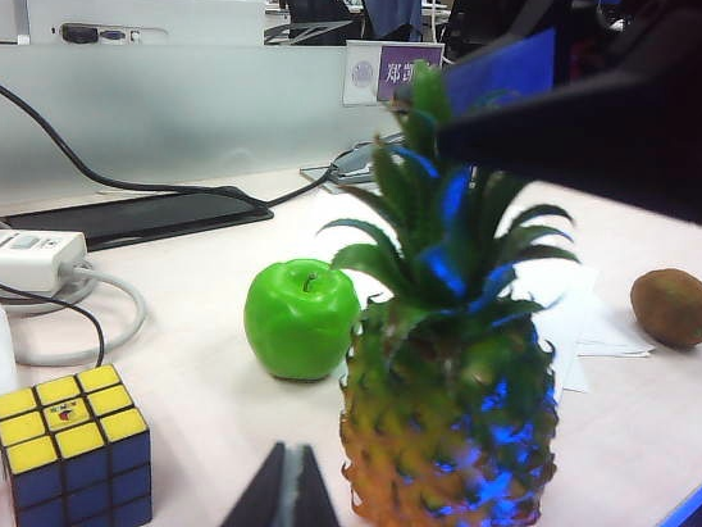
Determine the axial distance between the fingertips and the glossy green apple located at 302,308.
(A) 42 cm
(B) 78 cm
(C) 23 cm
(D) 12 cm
(C)
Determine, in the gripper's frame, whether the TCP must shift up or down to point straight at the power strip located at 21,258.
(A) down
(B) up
(A)
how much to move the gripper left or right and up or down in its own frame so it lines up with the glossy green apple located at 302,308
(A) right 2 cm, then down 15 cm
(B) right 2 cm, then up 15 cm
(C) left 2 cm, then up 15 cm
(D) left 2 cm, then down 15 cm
(D)
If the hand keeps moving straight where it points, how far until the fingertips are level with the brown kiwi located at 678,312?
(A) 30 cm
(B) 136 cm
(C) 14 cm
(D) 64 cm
(A)
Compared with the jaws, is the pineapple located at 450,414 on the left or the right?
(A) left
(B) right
(B)
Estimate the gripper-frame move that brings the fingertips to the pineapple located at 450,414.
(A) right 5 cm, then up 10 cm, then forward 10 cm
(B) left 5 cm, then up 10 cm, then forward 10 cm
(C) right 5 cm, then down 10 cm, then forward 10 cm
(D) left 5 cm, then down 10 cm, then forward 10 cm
(C)
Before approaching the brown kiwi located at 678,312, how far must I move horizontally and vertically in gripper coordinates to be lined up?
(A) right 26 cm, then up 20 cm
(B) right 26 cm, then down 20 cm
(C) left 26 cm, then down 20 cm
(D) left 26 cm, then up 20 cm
(B)
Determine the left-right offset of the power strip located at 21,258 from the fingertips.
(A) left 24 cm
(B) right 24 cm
(A)
